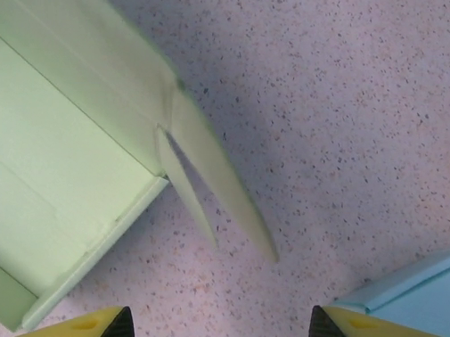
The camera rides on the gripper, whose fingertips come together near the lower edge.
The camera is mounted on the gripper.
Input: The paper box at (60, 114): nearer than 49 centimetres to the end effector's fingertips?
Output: Yes
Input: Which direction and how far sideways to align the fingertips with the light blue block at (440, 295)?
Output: Right by 15.0 centimetres
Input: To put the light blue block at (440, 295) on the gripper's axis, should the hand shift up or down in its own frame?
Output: Down
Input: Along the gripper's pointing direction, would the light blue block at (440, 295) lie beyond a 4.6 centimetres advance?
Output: Yes
